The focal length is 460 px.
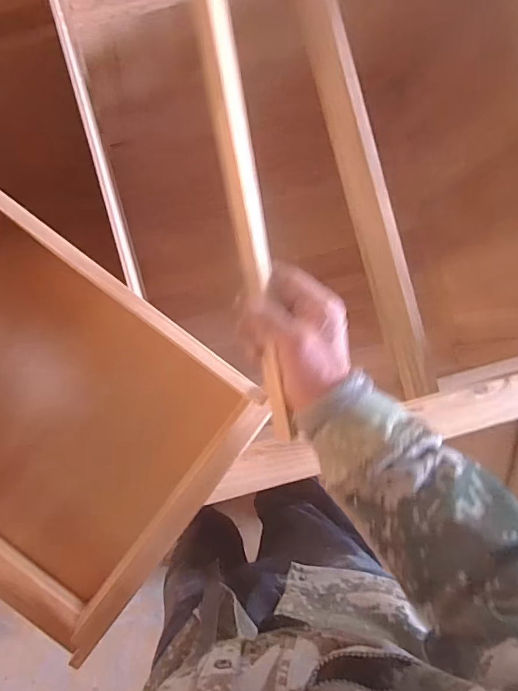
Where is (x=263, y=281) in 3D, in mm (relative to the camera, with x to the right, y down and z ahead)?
(-1, -54, 418)

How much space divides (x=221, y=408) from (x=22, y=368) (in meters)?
0.262

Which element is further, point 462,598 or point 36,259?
point 36,259

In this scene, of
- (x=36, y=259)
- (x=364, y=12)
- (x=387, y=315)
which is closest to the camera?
(x=36, y=259)

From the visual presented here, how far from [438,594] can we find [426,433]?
119 millimetres

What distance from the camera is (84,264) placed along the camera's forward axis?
0.508 meters

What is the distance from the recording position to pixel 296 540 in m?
0.854

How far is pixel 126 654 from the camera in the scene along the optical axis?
114.2 centimetres

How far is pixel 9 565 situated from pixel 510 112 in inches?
49.24

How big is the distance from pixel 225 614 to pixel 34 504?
0.921ft

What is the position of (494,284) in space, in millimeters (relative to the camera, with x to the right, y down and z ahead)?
(548, -134, 1230)

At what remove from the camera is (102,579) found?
549mm

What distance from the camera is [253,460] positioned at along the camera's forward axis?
0.624 meters

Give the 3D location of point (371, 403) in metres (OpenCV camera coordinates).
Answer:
(0.084, 0.049, 0.377)

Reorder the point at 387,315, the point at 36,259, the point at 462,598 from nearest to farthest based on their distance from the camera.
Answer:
the point at 462,598
the point at 36,259
the point at 387,315

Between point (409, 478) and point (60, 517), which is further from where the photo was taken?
point (60, 517)

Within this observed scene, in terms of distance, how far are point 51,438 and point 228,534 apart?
2.122ft

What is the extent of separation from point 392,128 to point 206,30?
1031 millimetres

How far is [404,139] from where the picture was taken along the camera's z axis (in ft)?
4.244

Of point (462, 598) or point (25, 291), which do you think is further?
point (25, 291)

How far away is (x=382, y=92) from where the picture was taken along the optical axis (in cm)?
126.0

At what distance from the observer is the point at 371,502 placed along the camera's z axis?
14.85 inches

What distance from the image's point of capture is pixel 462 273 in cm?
129.8
